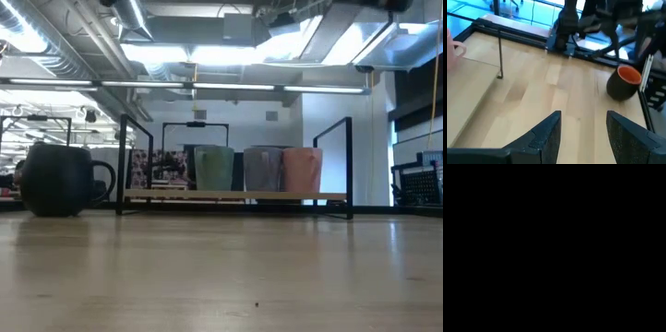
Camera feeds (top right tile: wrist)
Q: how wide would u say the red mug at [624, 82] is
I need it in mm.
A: Best guess: 132 millimetres.
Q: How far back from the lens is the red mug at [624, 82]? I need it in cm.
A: 50.9 centimetres.
